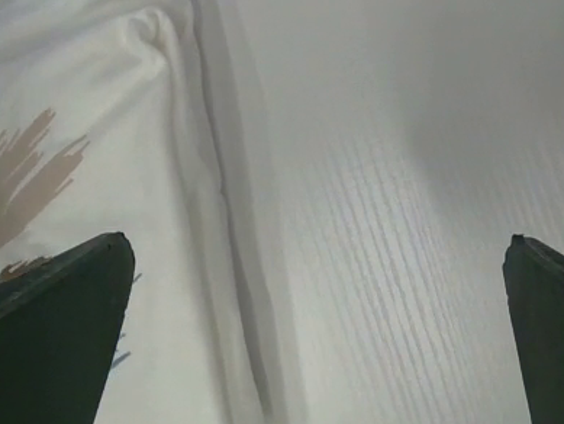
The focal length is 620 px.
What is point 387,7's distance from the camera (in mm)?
225

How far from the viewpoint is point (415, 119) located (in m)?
0.228

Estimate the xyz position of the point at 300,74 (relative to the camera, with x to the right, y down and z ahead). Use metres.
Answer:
(0.008, -0.055, 0.246)

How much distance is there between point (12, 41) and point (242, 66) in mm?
131

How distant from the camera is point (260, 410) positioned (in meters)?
0.282

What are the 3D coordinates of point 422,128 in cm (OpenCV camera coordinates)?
(5.3, -3.1, 22.7)

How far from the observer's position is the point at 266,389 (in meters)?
0.281

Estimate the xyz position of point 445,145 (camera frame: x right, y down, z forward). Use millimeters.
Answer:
(61, -24, 224)

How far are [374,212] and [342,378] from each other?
0.072m

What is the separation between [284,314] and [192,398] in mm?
54

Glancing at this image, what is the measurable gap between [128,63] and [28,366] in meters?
0.196

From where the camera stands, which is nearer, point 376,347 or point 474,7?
point 474,7

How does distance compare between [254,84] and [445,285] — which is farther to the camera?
[254,84]

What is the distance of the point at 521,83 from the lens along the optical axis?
20.8cm

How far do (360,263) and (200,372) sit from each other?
0.276 feet

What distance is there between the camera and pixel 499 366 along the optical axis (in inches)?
9.05

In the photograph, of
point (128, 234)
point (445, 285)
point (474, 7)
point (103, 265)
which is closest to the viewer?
point (103, 265)

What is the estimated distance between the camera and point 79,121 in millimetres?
292

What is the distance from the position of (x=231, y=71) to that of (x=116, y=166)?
6.9cm

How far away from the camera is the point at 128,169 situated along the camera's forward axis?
0.929 ft

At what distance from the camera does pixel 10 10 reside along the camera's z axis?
0.310 meters

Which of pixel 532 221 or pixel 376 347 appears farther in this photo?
pixel 376 347

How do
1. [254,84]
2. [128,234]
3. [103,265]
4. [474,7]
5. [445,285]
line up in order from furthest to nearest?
1. [128,234]
2. [254,84]
3. [445,285]
4. [474,7]
5. [103,265]
